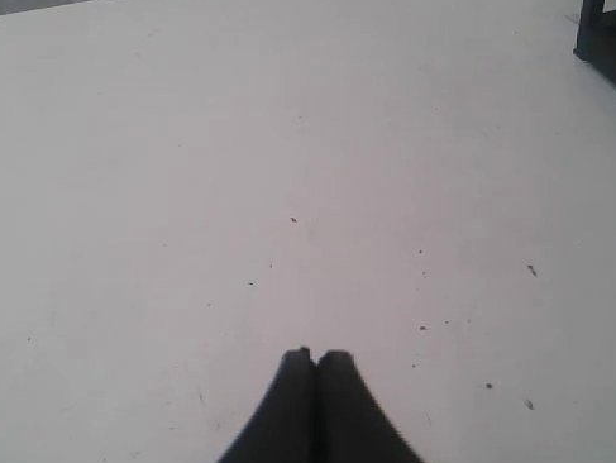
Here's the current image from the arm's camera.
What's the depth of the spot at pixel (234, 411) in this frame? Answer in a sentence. The spot at pixel (234, 411) lies at roughly 28.3 cm from the camera.
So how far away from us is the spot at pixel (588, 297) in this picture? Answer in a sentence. The camera is separated from the spot at pixel (588, 297) by 30.8 cm.
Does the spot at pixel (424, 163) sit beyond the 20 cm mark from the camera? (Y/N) Y
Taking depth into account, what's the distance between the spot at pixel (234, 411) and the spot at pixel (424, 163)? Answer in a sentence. In the real scene, the spot at pixel (234, 411) and the spot at pixel (424, 163) are separated by 21.5 cm, point to point.
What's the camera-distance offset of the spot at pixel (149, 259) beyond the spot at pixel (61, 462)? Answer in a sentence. Relative to the camera, the spot at pixel (149, 259) is deeper than the spot at pixel (61, 462) by 10.5 cm.
